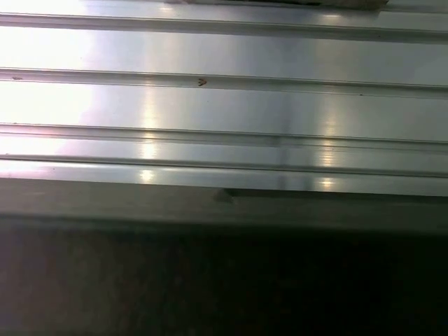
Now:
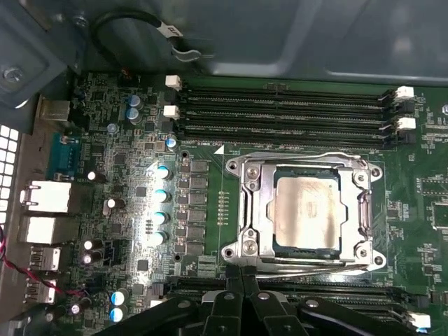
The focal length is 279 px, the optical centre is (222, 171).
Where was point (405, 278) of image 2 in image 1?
out of view
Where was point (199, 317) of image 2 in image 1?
on the gripper
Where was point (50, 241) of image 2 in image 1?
out of view
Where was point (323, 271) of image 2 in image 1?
out of view
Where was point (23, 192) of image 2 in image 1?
out of view
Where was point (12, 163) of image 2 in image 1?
out of view
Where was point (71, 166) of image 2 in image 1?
out of view
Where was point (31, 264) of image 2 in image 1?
out of view
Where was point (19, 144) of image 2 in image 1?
out of view
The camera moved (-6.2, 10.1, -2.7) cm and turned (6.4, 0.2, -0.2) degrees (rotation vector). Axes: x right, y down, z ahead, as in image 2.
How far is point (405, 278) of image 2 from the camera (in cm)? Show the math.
Match in image 1: out of view, so can't triangulate
Depth ≈ 17.2 cm
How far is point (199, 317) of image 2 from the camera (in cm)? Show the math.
Match in image 1: it moves with the camera, so can't triangulate
Depth ≈ 10.5 cm
